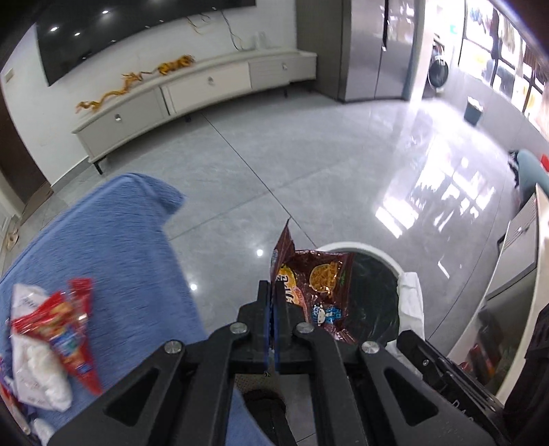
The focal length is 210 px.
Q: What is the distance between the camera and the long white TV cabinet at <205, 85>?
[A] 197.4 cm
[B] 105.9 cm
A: B
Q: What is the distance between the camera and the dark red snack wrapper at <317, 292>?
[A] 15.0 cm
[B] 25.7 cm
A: A
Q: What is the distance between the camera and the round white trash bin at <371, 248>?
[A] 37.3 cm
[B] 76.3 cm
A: A
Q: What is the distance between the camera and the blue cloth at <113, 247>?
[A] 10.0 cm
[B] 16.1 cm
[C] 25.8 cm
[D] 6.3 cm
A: B
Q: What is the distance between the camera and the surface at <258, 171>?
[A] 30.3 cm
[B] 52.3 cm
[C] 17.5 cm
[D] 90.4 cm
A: D
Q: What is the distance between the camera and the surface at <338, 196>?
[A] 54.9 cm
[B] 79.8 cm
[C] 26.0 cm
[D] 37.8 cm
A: B
